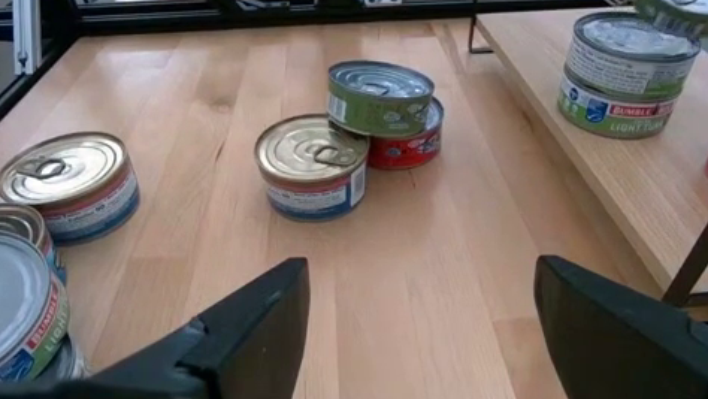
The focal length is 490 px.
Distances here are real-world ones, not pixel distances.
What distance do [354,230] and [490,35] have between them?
0.290m

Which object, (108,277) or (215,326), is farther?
(108,277)

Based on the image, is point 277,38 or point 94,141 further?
point 277,38

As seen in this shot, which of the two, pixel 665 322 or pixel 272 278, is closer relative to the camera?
pixel 665 322

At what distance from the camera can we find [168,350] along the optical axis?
6.6cm

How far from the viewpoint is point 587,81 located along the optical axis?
0.344m

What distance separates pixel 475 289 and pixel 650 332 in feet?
0.819

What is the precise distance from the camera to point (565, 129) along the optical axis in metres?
0.369

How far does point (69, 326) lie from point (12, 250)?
7.5 cm

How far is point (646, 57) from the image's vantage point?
313 mm

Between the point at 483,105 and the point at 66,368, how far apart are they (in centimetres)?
40.8

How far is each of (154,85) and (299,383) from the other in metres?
0.404

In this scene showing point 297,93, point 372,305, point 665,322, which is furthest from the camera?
point 297,93

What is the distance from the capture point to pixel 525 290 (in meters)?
0.309

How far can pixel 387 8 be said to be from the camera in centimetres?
66.4

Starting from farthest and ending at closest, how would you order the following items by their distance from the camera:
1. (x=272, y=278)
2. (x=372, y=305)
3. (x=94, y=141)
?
(x=94, y=141), (x=372, y=305), (x=272, y=278)

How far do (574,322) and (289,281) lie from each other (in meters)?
0.053

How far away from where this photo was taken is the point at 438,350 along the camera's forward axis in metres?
0.279

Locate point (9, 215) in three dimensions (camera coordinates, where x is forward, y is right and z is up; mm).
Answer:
(312, -216, -10)

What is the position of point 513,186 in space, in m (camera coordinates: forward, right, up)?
(0.389, 0.129, 0.011)

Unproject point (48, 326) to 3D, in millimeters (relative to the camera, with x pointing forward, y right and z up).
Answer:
(237, -146, -61)

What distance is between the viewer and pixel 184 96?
52.3 centimetres

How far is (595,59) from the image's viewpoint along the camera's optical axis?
1.091 ft
